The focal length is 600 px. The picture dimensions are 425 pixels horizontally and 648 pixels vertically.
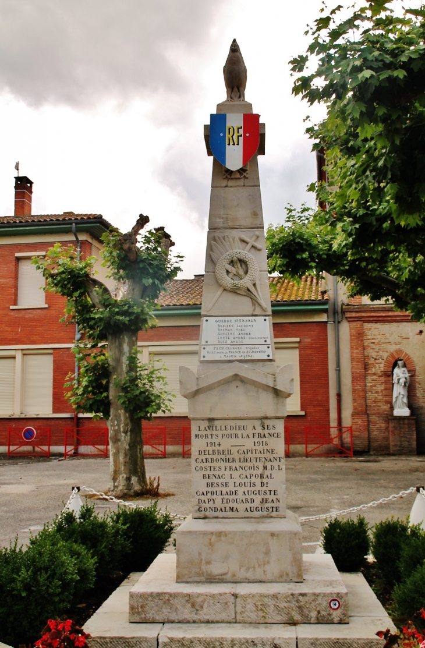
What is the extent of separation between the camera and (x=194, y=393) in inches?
202

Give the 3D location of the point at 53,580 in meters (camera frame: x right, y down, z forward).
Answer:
(-1.17, 1.89, 4.40)

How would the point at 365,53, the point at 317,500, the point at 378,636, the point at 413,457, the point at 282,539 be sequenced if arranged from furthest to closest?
the point at 413,457 → the point at 317,500 → the point at 365,53 → the point at 282,539 → the point at 378,636

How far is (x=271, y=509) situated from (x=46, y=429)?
17.5 meters

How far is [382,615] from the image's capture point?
4418mm

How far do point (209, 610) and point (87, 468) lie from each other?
1284 cm

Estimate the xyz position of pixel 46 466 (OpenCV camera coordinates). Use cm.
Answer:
(-496, 424, 1778)

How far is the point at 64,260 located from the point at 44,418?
35.4 feet

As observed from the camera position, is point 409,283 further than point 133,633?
Yes

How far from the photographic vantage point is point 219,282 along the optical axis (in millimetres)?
5574

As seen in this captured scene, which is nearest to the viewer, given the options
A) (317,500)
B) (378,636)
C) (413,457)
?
(378,636)

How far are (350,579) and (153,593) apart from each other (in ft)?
6.55

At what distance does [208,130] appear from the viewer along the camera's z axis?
582 cm

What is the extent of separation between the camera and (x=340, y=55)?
570 centimetres

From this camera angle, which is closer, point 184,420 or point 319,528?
point 319,528

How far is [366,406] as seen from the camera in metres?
19.8

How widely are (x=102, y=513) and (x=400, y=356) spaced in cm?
1296

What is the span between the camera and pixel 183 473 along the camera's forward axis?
1563cm

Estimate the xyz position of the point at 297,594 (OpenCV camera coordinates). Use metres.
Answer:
(0.62, 1.97, 4.35)

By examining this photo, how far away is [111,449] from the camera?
11.5m

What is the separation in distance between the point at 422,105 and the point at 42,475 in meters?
13.1

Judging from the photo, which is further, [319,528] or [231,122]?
[319,528]

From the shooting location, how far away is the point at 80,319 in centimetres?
1200
